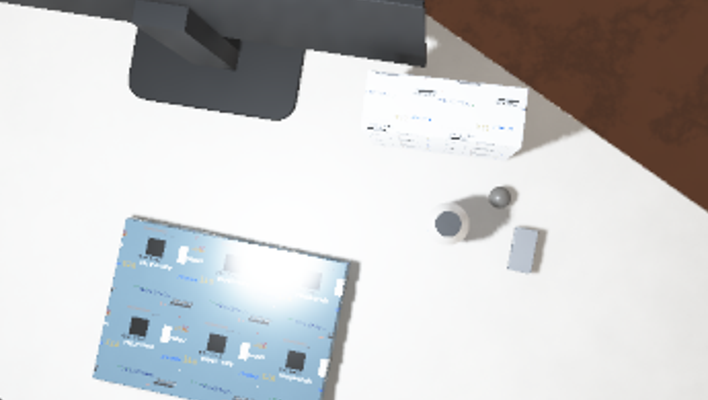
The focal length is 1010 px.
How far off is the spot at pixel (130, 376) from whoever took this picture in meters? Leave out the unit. 1.24
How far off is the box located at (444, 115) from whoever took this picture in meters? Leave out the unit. 1.03
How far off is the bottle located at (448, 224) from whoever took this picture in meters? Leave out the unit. 1.14
